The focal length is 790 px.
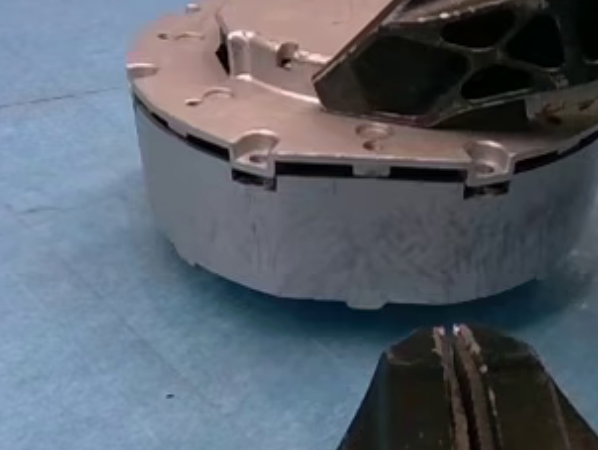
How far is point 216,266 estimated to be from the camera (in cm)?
13.9

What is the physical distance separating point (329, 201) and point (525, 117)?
1.42 inches

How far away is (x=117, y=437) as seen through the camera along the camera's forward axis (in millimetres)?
119

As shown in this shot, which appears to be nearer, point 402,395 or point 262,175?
point 402,395

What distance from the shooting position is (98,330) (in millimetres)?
140

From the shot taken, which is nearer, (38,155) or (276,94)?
(276,94)

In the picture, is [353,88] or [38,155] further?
[38,155]

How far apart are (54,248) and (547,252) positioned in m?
0.10

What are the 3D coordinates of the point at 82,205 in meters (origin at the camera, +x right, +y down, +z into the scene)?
(-0.047, -0.004, 0.175)

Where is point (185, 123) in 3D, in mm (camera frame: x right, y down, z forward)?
(-18, -16, 129)

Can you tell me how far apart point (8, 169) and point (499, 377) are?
14.2 centimetres

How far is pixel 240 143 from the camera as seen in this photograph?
12.4 centimetres

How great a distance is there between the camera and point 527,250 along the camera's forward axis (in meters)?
0.14

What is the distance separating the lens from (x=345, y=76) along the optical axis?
0.414 ft

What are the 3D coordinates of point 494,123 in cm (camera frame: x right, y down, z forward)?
(3.2, -1.7, 12.6)

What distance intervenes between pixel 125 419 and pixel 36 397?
1.5 centimetres

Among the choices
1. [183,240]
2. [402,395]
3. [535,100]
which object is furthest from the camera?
[183,240]

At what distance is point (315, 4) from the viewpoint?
0.15 m

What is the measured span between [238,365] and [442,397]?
0.06 m

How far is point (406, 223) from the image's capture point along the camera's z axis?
0.13 metres

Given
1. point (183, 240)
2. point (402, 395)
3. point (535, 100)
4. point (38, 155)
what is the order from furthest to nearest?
point (38, 155), point (183, 240), point (535, 100), point (402, 395)

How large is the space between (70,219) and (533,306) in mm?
98

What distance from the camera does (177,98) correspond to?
0.441ft
